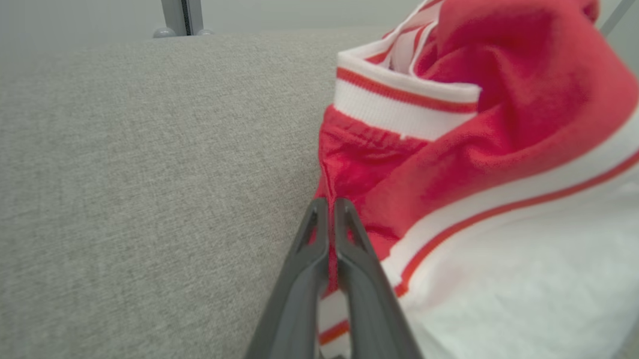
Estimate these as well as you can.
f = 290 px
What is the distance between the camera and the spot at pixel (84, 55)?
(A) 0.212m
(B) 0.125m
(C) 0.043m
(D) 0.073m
(A) 0.212m
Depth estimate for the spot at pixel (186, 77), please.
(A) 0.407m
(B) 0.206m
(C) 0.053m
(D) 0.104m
(B) 0.206m
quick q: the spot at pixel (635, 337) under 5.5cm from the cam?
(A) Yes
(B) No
(B) No
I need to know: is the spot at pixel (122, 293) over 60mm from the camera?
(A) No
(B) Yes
(B) Yes
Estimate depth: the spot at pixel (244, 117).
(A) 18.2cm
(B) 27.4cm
(A) 18.2cm
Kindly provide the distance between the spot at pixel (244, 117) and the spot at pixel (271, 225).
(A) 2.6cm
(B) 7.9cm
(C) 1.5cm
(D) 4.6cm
(B) 7.9cm
